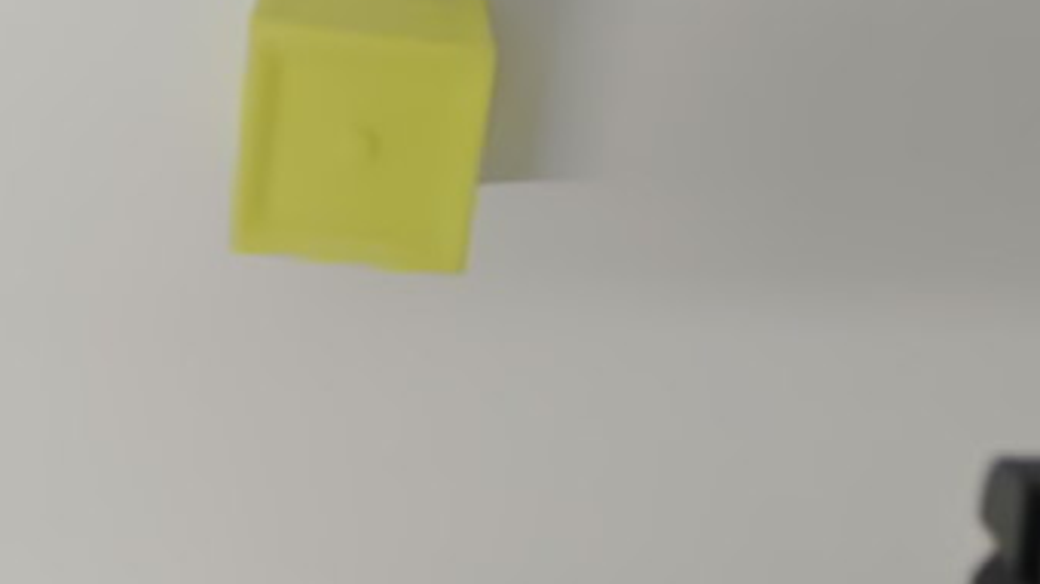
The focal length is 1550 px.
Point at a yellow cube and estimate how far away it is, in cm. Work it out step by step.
Position in the image: (368, 96)
Opposite edges: (246, 104), (483, 131)
Size in the image = √((483 − 246)² + (131 − 104)²) = 239 px
True size ≈ 5.1 cm
Depth = focal length × true size ÷ size in the image = 1550 × 5.1 ÷ 239 = 33.1 cm
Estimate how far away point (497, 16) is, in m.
0.382
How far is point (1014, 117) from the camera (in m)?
0.389
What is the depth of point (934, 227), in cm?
39.8
